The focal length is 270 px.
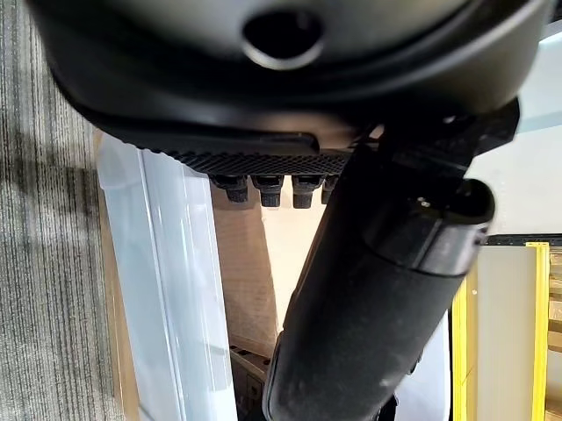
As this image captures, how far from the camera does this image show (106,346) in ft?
1.57

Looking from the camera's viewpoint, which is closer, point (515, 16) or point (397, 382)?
point (515, 16)

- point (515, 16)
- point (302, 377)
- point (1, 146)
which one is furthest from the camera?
point (1, 146)

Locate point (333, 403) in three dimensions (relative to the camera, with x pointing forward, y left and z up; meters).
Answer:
(0.083, -0.012, -0.056)

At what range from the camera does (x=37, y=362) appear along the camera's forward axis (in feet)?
1.35

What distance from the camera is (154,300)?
0.638ft

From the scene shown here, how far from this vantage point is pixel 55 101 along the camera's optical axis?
0.43m

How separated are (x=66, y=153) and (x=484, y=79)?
577 millimetres

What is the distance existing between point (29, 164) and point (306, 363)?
546 mm

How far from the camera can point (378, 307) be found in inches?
2.60

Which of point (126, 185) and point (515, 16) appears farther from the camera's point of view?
point (126, 185)

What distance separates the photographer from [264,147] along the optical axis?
2.62 inches

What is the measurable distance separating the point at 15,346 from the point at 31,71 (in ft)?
1.40

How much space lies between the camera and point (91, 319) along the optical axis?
1.521 ft

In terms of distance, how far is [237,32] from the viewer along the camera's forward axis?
43 millimetres

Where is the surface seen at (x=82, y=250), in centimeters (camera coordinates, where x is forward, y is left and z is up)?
(45.6, 35.9, -4.9)

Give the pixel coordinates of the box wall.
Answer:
(176, 289)
